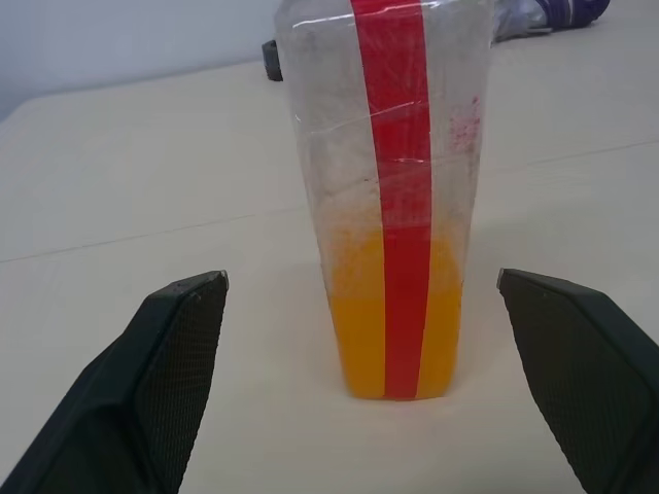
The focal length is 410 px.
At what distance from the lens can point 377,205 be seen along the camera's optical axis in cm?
10.9

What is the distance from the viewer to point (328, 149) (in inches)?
4.08

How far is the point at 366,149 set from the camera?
0.102 metres

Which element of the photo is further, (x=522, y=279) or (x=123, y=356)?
(x=522, y=279)

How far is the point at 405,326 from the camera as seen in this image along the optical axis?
131mm

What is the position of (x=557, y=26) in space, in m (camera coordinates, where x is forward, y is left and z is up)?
(0.493, -0.278, 0.273)

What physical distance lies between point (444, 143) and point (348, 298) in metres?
0.055

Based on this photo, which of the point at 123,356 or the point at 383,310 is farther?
the point at 383,310

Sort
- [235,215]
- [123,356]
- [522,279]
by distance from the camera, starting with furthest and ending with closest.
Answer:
[235,215] → [522,279] → [123,356]

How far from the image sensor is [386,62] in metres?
0.091

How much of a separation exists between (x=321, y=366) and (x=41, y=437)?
11.8cm

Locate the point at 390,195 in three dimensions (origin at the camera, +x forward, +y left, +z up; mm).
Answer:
(107, -16, 14)

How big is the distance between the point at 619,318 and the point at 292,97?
0.083m

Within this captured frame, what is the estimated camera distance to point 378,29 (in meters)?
0.088

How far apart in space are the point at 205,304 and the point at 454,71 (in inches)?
2.98

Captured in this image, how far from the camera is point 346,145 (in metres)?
0.102

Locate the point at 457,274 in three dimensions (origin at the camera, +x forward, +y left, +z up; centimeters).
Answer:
(12.3, -3.8, -0.8)

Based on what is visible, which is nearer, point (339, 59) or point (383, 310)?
point (339, 59)

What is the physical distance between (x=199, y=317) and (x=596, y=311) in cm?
7.3

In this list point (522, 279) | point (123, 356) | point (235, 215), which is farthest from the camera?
point (235, 215)

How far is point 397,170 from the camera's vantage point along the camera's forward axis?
0.103 m

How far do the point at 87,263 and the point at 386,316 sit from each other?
0.664 ft

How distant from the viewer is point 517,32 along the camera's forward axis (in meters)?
0.493
